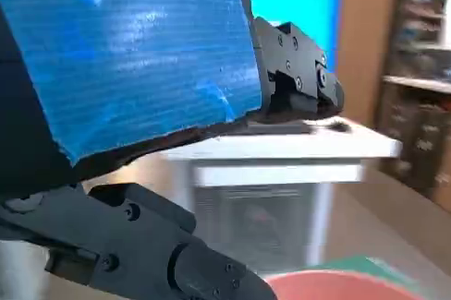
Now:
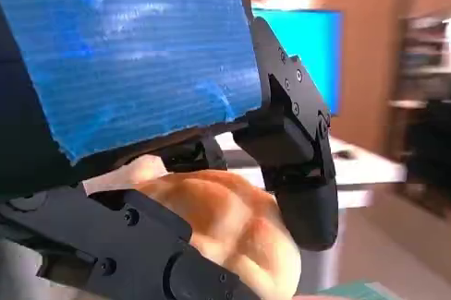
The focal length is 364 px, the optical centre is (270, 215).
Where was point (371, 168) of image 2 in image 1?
[367, 141]
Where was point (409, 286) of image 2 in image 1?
[393, 262]
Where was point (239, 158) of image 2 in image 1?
hidden
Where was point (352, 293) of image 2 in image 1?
[353, 264]
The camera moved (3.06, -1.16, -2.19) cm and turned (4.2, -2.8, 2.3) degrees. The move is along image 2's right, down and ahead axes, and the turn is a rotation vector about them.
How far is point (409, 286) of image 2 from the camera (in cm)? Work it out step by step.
In image 1: (393, 262)
Lens distortion: small
Without the rotation = (393, 262) rotated by (-4.2, 2.8, -2.3) degrees = (417, 285)
Disparity in x = 417 - 409 = 8 px, too small to triangulate
Estimated depth ≈ 192.3 cm
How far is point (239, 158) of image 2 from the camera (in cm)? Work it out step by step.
In image 1: hidden, so can't triangulate
Estimated depth ≈ 102.9 cm
